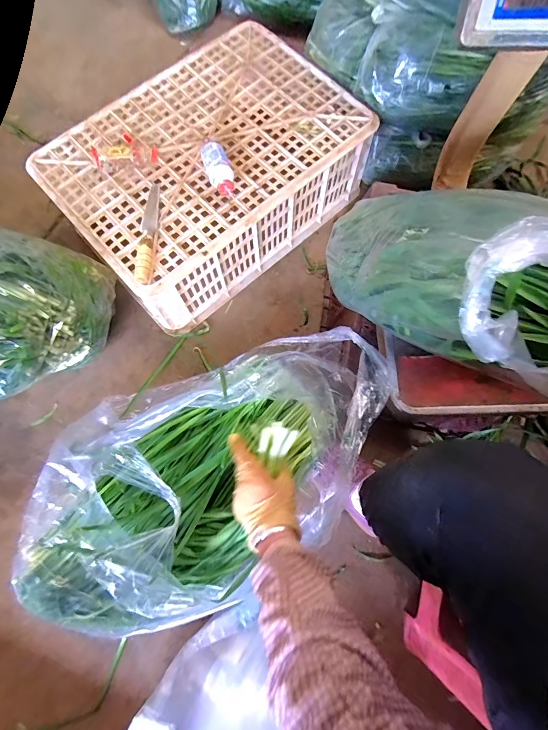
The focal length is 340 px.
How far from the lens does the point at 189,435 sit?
0.611 metres

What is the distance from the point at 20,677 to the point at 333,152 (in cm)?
107.1

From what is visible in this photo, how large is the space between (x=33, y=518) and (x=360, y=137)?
875mm

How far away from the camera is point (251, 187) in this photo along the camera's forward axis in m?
0.630

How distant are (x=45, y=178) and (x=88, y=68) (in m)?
0.673

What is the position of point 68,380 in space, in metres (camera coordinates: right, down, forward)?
(-0.421, 0.031, 0.702)

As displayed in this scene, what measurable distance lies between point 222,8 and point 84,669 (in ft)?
5.285

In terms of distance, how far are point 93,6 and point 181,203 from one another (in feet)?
3.172

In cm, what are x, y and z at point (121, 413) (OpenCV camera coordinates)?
(-28.1, 8.9, 63.0)

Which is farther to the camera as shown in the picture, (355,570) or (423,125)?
(423,125)

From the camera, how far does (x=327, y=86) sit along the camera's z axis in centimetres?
69.1

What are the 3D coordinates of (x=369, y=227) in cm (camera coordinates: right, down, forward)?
(10.8, -15.5, 38.5)

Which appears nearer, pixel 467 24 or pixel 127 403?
pixel 467 24

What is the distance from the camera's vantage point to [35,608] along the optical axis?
0.497 meters

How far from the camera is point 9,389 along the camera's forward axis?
0.463 meters

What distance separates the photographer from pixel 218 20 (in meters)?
1.007

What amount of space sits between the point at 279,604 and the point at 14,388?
43.8 centimetres

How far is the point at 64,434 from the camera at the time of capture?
0.564 m

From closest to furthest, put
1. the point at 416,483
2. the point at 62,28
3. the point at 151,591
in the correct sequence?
the point at 416,483 → the point at 151,591 → the point at 62,28

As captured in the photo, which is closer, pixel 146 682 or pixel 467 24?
pixel 467 24

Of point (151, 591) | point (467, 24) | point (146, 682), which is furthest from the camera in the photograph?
point (146, 682)

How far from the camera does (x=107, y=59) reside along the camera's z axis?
1018 millimetres

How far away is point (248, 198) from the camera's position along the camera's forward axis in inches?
24.52
